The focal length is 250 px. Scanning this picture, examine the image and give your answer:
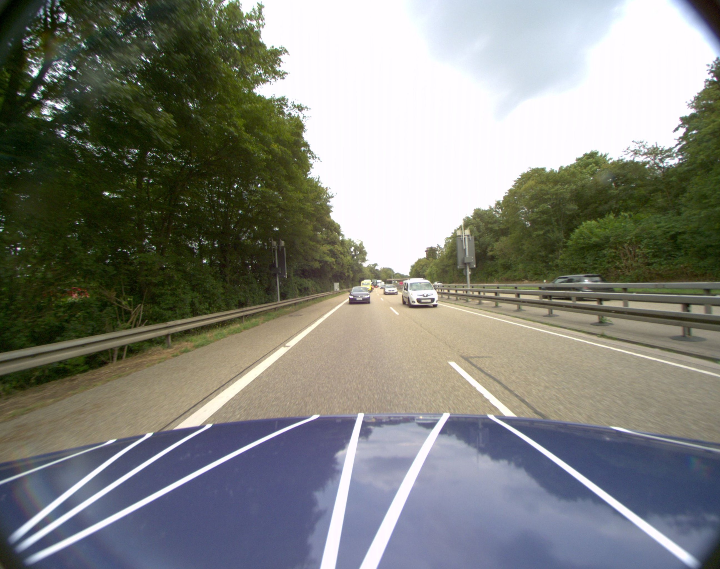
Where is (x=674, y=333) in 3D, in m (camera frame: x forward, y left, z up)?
(5.44, -6.75, -1.00)

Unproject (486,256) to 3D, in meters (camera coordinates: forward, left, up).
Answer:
(53.62, -26.54, 6.59)

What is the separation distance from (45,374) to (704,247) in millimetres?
34544

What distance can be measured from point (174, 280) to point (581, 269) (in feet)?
122

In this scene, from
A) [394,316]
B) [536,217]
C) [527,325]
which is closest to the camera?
[527,325]

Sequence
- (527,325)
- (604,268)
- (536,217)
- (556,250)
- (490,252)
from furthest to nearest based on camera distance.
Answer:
(490,252)
(556,250)
(536,217)
(604,268)
(527,325)

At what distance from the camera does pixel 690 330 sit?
5179mm

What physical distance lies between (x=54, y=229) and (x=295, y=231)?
10.0 m

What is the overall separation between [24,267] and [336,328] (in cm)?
774

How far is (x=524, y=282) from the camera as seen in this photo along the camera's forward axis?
39.7 meters

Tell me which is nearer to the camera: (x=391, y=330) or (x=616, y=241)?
(x=391, y=330)

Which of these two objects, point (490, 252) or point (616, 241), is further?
point (490, 252)

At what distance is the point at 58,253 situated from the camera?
20.8 ft

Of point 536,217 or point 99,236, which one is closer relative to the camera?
point 99,236

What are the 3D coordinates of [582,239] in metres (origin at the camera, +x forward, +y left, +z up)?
(27.85, -24.29, 5.22)

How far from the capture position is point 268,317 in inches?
513

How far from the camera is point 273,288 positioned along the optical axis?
21177mm

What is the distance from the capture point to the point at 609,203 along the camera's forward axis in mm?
28925

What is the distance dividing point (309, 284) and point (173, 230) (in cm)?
2209

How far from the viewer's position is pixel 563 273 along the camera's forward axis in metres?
31.9

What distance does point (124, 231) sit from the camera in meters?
7.79

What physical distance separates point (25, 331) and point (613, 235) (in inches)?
1454

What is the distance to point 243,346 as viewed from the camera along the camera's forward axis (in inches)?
288
